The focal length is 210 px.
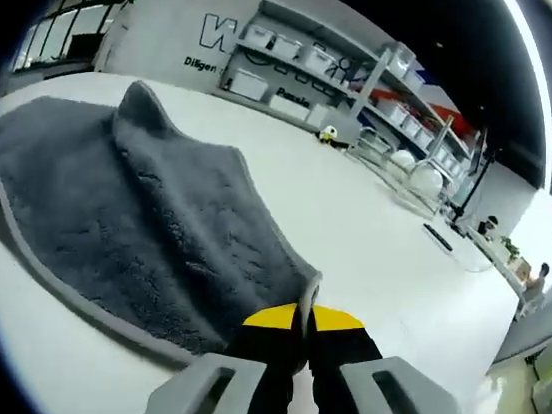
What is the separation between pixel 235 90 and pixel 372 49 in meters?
2.058

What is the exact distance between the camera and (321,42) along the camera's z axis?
6.892ft

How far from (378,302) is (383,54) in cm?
262.6

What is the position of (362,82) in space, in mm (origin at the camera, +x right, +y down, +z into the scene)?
(1180, -1783, 2445)

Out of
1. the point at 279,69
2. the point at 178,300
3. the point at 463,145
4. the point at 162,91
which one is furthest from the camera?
the point at 463,145

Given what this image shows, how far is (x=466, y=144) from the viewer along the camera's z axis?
2972 millimetres

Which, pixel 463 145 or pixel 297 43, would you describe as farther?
pixel 463 145

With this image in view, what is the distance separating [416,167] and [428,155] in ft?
9.365

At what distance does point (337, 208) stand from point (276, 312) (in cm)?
26.0

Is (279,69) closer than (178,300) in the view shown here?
No

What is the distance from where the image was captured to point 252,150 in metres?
0.407

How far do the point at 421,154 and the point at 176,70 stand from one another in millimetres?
4001

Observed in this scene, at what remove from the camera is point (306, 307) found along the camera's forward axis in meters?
0.100

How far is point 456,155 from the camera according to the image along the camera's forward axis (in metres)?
3.206

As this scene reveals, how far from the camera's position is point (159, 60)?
1892 mm

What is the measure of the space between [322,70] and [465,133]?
3.952 metres

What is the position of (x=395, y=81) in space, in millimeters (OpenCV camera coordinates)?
(1489, -1639, 2052)

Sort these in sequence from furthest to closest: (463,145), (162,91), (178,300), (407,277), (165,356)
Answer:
(463,145)
(162,91)
(407,277)
(178,300)
(165,356)

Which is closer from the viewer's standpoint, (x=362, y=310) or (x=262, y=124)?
(x=362, y=310)

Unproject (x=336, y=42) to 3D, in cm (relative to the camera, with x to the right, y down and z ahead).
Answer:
(65.7, -196.8, 188.1)

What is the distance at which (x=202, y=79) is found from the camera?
2202mm

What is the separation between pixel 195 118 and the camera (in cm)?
45.5

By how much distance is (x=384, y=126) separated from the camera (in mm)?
2847
